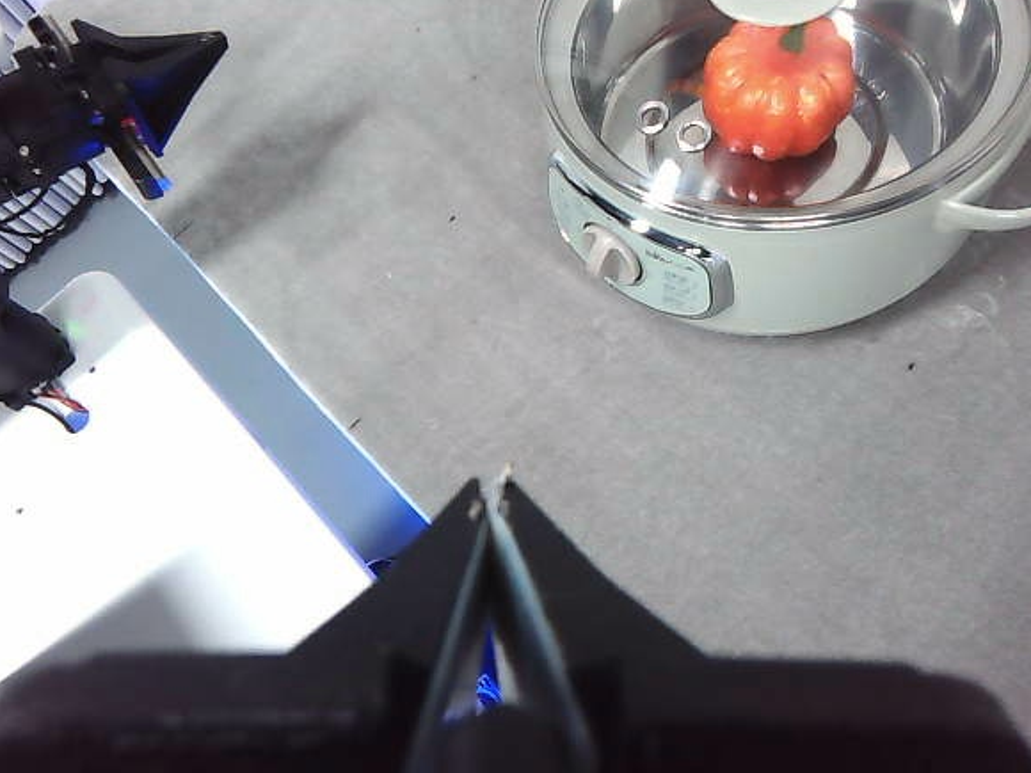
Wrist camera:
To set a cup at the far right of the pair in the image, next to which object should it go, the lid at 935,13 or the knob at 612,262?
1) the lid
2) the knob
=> 1)
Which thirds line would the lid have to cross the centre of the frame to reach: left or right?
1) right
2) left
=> 2)
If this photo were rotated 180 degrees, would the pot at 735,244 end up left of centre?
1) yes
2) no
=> 1)
